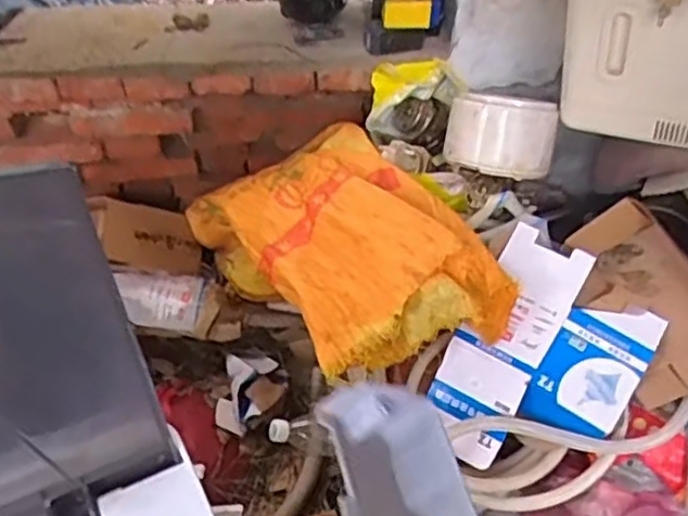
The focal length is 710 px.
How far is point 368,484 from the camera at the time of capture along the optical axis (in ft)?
1.63

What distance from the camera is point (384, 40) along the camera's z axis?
1223 millimetres

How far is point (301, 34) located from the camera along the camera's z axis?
122.5cm

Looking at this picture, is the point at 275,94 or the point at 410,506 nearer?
the point at 410,506

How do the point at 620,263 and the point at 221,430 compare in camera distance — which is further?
the point at 221,430

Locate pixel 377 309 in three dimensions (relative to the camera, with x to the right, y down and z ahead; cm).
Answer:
(5.1, 8.0, 110.2)

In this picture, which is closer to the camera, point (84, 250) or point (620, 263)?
point (84, 250)

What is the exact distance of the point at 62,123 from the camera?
1.34m

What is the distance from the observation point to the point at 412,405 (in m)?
0.53

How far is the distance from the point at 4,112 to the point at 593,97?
1.01 meters

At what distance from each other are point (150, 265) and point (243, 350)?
0.25 meters

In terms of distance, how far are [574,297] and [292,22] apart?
2.212 feet

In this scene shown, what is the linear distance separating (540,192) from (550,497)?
23.54 inches

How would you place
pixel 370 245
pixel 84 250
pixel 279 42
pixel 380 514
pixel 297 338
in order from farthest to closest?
pixel 297 338, pixel 279 42, pixel 370 245, pixel 380 514, pixel 84 250

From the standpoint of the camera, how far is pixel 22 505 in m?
0.50

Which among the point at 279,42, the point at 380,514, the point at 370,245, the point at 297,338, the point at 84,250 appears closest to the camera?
the point at 84,250

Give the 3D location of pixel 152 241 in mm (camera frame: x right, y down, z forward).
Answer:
(-370, -33, 1377)

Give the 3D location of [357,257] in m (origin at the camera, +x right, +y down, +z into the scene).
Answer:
(0.021, -0.001, 1.123)

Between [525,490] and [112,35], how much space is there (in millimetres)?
1022

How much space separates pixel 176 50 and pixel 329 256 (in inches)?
17.56

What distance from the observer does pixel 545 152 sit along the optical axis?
1.15 meters

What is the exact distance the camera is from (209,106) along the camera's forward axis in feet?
4.46

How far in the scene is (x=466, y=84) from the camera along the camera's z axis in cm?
130.6
